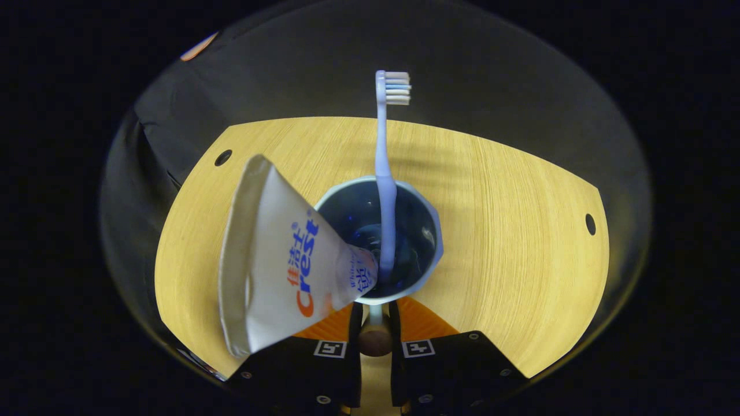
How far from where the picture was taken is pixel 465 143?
0.268 m

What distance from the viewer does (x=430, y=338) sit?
0.062 meters

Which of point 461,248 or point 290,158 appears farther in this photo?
point 290,158

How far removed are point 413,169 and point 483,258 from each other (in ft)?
0.544

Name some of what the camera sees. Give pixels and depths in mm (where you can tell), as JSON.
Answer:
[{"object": "wooden desktop", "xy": [520, 231], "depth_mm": 197}, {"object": "light blue cup", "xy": [435, 229]}, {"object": "white toothpaste tube", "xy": [277, 260]}, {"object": "blue toothbrush", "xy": [383, 173]}]

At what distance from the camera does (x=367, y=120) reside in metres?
0.304

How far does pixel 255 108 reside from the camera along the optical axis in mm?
295

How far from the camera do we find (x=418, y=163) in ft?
0.843

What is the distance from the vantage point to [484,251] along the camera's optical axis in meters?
0.194

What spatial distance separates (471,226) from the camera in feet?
0.690

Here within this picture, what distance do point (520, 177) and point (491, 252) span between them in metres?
0.165

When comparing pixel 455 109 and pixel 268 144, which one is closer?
pixel 455 109

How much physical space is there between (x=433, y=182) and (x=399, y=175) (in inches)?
1.91

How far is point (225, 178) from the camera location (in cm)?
27.7

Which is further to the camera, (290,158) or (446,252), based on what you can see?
(290,158)

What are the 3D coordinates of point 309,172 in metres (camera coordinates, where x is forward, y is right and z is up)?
(0.261, -0.093, 0.069)

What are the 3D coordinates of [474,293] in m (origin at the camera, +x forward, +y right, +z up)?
(0.173, 0.121, -0.107)

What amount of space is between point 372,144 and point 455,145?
0.458ft
